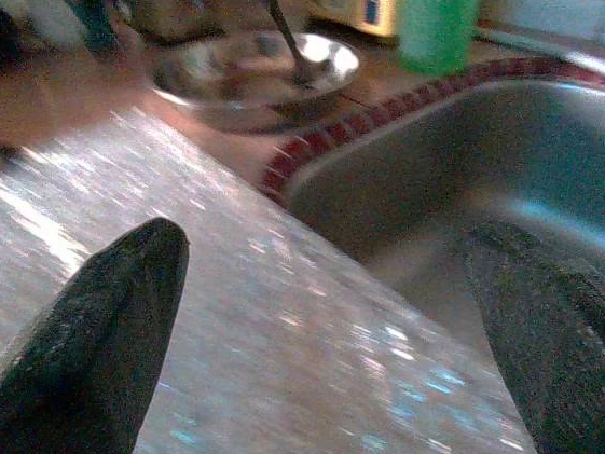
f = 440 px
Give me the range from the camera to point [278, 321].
Maybe 15.0 cm.
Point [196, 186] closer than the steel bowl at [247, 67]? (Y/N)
Y
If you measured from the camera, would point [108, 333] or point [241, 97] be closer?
That's point [108, 333].
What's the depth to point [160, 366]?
Estimated at 8.2 cm.
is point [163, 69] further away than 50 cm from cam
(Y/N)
N
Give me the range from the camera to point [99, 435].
Looks like 6.2 cm.
